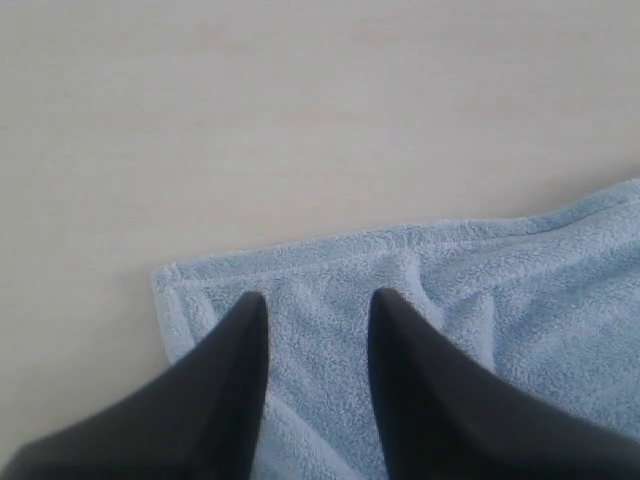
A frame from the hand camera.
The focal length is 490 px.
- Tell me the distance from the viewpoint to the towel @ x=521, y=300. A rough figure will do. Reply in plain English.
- Estimated at 368 millimeters.
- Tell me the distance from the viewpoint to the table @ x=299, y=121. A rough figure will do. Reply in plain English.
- Estimated at 475 millimeters.
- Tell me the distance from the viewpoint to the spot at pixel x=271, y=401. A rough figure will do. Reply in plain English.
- Estimated at 331 millimeters.
